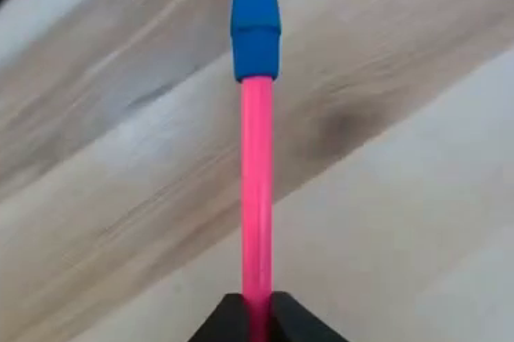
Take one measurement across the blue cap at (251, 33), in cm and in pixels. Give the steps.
Actual size: about 1.1 cm
Opposite edges: (230, 33), (280, 33)
Size in the image = 280 - 230 = 50 px
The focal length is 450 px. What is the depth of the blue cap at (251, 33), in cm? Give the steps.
Distance from the camera = focal length * actual size / size in the image = 450 * 1.1 / 50 = 9.9 cm
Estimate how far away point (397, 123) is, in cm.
13.1
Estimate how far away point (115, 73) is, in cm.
13.0
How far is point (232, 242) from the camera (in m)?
0.131
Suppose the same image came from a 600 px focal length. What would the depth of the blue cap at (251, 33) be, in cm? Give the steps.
Distance from the camera = focal length * actual size / size in the image = 600 * 1.1 / 50 = 13.2 cm
